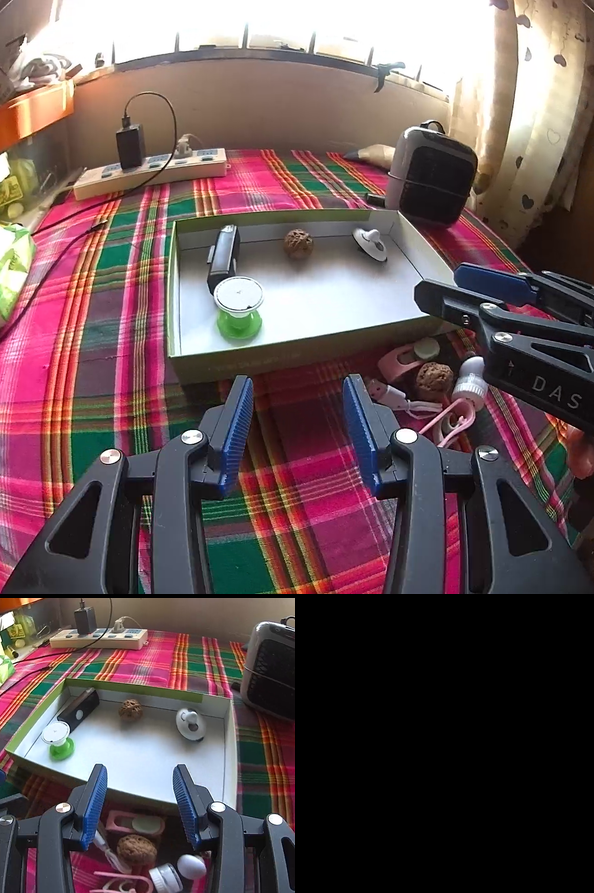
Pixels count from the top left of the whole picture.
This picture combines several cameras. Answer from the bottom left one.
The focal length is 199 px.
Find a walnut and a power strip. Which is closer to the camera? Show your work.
Walnut: pixel (130, 710), depth ≈ 23.8 cm
Power strip: pixel (118, 642), depth ≈ 41.3 cm
Comparison: 23.8 < 41.3
Closer: walnut
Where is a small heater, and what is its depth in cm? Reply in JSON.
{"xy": [284, 672], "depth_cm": 19.5}
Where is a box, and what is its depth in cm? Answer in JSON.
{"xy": [231, 761], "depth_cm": 17.8}
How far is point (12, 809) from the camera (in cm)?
10.7
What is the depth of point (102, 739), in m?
0.23
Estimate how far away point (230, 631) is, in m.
0.48
